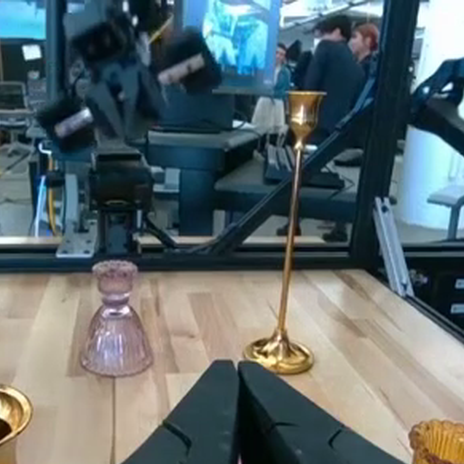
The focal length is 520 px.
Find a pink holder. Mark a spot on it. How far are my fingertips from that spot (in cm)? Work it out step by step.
Where the fingertips would meet: at (238, 382), depth ≈ 11.0 cm
Pink holder: at (115, 321), depth ≈ 46.2 cm
Forward = object depth − fingertip depth = 46.2 − 11.0 = 35.2 cm
Right of the fingertips ≈ -7.7 cm
Down from the fingertips ≈ 0.7 cm
Straight-line distance = √(forward² + right² + down²) = √(35.2² + (-7.7)² + 0.7²) = 36.0 cm
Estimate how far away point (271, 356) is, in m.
0.49
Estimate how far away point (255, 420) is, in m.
0.09
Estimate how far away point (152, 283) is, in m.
0.68
